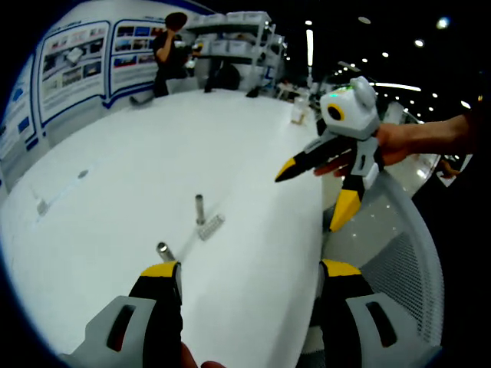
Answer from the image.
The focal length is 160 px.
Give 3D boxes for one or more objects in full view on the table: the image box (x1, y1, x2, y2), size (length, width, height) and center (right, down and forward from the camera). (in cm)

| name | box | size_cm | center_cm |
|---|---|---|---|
| silver metal cylinder | [196, 194, 206, 225] | [1.3, 1.2, 5.6] | [-6.9, 4.3, 24.1] |

